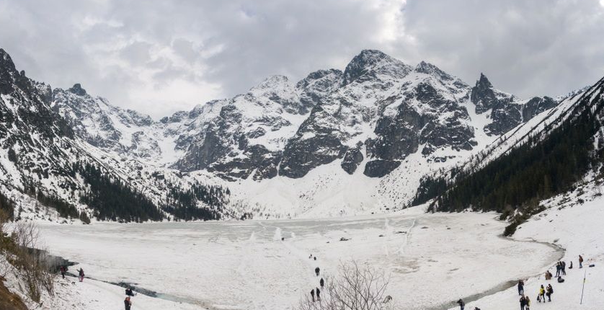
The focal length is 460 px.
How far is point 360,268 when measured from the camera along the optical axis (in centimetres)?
5206

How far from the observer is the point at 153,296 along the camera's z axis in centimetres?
4152

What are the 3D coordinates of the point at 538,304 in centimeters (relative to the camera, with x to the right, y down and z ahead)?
(1677, 1063, 3209)

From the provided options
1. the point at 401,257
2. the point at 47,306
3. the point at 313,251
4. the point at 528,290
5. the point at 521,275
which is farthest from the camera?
the point at 313,251

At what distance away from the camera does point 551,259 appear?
48.5m

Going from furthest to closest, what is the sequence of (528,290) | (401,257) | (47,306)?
1. (401,257)
2. (528,290)
3. (47,306)

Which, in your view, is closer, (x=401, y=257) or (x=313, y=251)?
(x=401, y=257)

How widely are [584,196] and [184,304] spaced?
213 feet

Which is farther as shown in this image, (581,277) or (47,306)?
(581,277)

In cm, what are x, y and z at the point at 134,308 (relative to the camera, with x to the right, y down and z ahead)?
(-1227, 1125, 3356)

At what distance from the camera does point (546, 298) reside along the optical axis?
109 ft

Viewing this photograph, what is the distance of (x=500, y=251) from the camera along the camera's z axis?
5669 cm

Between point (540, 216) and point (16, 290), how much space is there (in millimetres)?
72612

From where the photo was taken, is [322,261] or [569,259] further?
[322,261]

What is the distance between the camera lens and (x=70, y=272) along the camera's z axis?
47.4 meters

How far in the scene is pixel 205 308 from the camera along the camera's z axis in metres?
38.6

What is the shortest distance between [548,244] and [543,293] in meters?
29.4

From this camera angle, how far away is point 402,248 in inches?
2665

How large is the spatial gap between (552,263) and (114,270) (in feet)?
156

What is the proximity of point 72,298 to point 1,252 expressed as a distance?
5.27 m

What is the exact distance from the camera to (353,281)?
130ft

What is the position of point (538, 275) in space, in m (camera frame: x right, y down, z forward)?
(21.82, 11.06, 41.66)

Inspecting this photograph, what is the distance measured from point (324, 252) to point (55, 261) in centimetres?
3603
